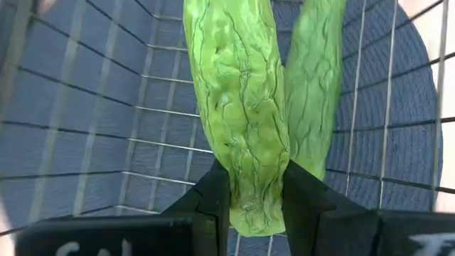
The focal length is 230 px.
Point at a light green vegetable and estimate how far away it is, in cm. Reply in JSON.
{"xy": [237, 68], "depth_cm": 8.3}
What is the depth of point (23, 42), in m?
0.213
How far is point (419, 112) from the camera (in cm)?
18.5
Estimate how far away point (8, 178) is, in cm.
20.1
